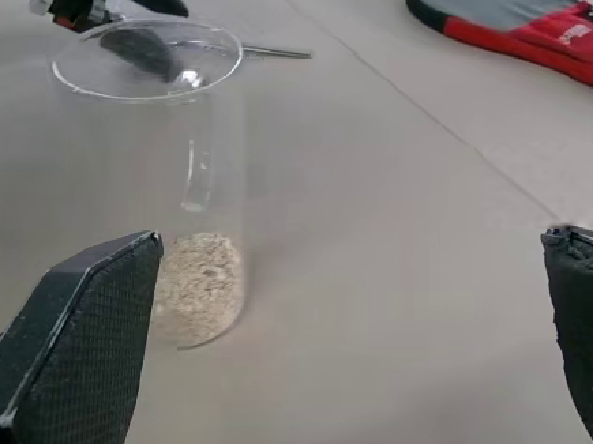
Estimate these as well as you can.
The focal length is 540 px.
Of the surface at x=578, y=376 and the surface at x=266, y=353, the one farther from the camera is the surface at x=266, y=353.
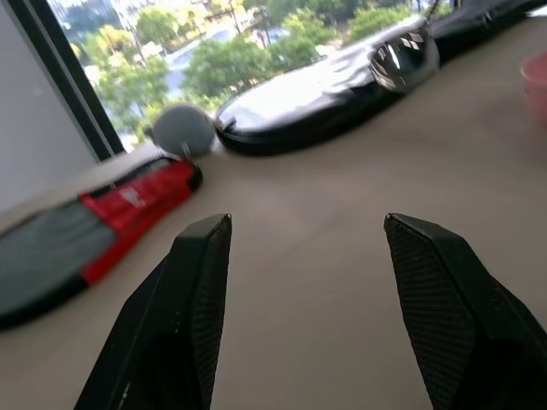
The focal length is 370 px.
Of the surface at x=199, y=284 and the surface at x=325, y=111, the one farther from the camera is the surface at x=325, y=111.
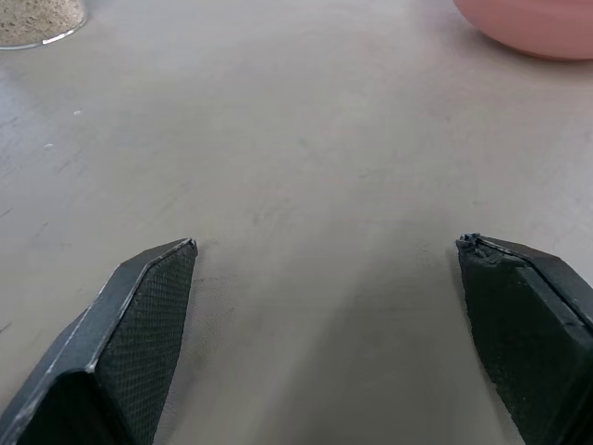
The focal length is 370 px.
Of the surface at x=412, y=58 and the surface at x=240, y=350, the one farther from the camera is the surface at x=412, y=58.
